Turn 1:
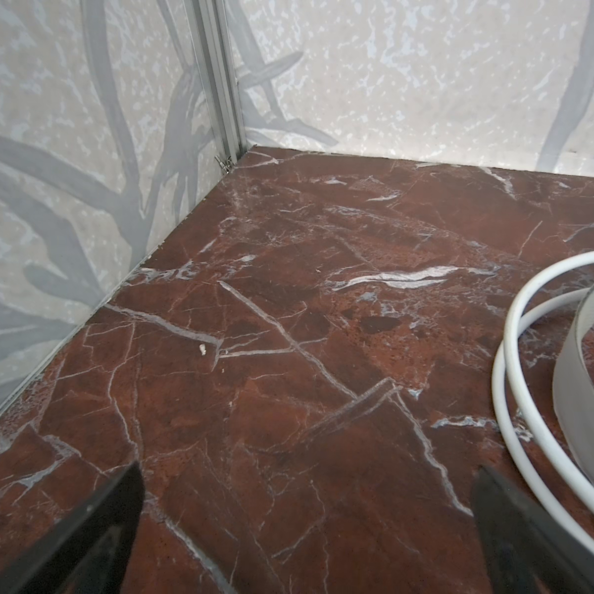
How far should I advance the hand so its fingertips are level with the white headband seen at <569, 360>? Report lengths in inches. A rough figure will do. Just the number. 3
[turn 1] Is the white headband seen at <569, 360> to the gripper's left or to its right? right
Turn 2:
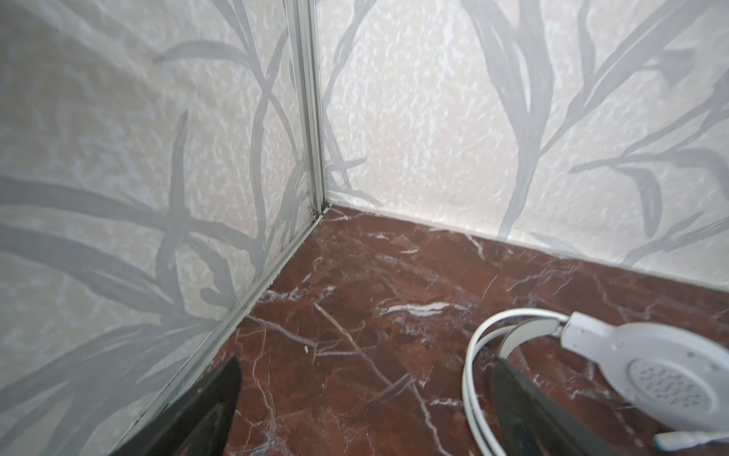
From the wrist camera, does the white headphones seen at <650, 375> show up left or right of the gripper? right
